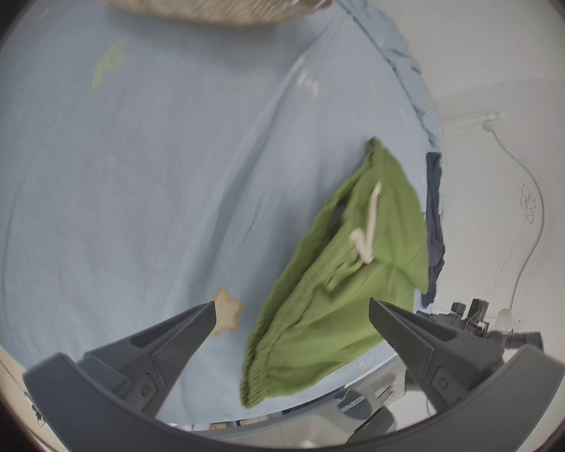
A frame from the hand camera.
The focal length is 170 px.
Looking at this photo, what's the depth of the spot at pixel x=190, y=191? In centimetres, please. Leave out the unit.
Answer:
10.6
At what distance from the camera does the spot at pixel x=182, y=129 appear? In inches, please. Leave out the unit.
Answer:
3.9
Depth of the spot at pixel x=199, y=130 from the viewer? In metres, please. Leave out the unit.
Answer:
0.105
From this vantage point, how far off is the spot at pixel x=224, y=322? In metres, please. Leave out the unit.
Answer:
0.120
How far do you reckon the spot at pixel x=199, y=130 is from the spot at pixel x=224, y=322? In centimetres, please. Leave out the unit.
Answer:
14.6
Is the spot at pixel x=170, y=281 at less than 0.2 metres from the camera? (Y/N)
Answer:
Y
